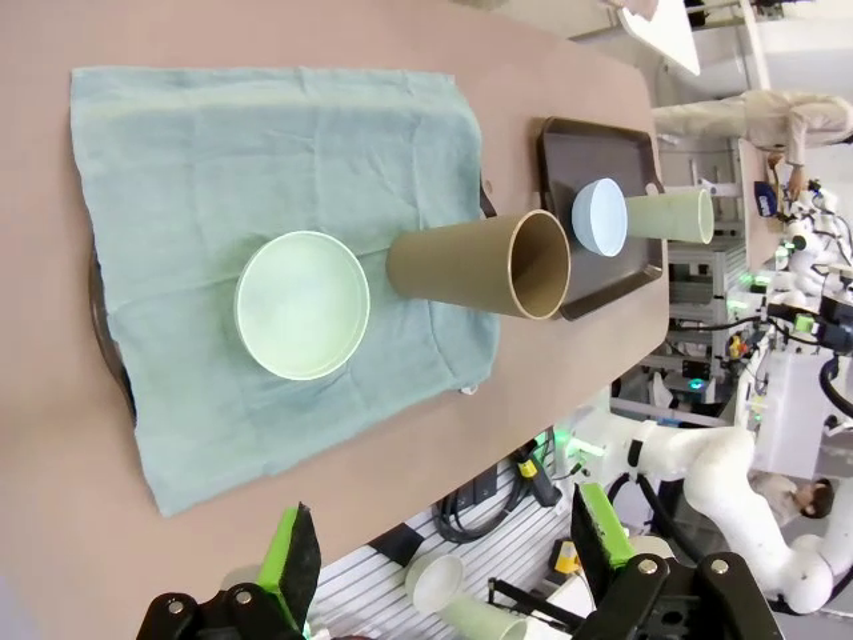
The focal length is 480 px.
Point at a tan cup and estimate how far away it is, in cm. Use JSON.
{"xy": [504, 263], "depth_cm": 34.2}
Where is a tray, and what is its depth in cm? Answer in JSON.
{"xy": [579, 154], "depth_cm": 68.5}
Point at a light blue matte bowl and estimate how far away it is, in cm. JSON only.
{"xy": [600, 210], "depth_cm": 66.4}
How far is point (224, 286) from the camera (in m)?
0.365
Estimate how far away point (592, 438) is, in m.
0.940
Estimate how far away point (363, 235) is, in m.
0.456
